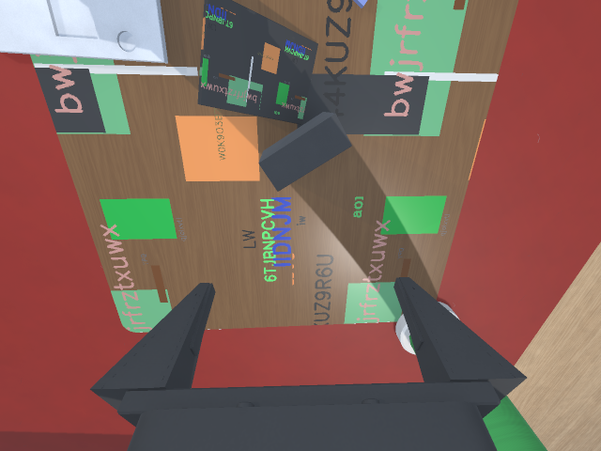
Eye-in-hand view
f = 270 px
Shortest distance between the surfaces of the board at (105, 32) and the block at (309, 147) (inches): 4.5
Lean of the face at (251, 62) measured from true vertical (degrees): 53
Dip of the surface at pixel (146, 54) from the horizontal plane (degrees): 1
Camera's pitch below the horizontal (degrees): 66
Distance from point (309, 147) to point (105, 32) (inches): 7.9
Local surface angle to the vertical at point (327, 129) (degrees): 90
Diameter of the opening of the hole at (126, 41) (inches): 0.6
